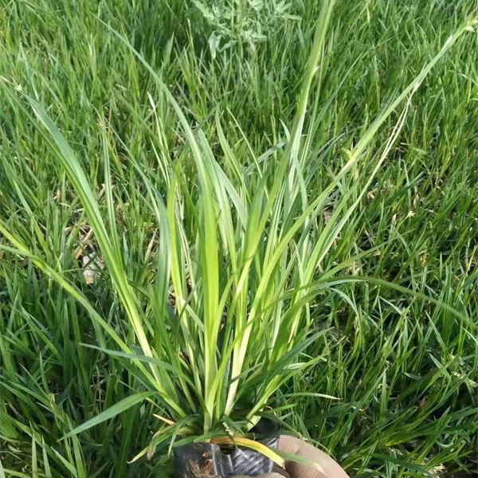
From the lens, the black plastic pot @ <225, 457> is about 26.4 inches away.
